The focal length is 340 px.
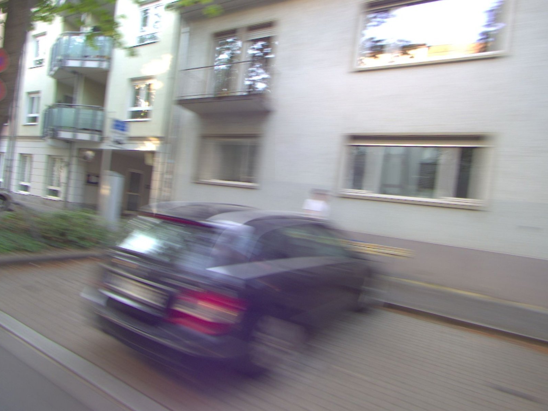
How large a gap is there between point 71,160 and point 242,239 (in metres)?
14.9

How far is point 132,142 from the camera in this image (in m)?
12.7

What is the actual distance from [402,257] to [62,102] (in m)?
16.8

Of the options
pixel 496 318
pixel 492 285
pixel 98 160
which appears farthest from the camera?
pixel 98 160

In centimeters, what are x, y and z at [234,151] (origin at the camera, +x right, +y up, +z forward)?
(-166, 219, 1419)

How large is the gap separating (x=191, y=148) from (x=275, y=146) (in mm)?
3241

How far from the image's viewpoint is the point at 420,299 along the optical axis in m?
6.17

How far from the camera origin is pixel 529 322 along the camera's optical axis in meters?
5.52

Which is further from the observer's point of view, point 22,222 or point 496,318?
point 22,222

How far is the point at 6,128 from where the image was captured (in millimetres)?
5800

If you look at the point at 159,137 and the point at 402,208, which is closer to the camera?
the point at 402,208

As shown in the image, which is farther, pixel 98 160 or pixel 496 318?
pixel 98 160

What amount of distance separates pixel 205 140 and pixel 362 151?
20.0ft

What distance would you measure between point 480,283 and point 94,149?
1412 centimetres

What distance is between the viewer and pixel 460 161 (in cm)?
1237

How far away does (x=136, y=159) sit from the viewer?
17.4 meters

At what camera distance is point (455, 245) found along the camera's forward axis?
7.38 m

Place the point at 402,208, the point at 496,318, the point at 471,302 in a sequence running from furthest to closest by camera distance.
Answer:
the point at 402,208 > the point at 471,302 > the point at 496,318

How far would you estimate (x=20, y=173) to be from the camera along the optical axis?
17175mm

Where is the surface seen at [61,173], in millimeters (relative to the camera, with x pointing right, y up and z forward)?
(-9533, 1391, 14832)

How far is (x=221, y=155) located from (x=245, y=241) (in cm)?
1101

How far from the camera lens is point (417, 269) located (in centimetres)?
767

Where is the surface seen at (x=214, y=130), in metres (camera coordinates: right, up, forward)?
(-1.90, 2.30, 10.83)
